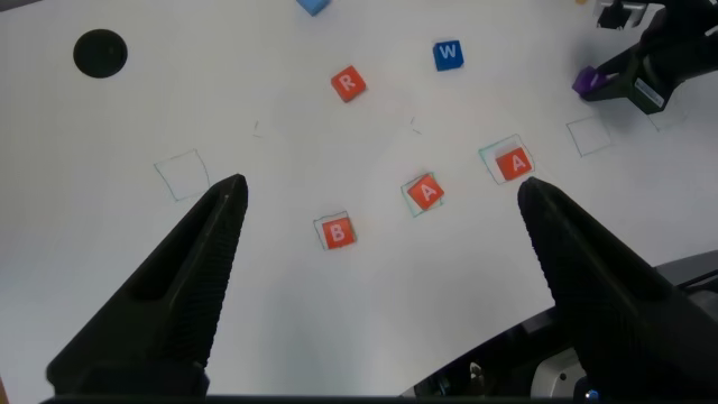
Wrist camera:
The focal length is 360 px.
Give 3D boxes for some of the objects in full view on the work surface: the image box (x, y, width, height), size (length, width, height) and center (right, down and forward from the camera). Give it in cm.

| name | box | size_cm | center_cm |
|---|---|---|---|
| blue letter block | [433, 40, 31, 32] | [3.5, 3.0, 1.8] | [10.8, -17.7, 44.4] |

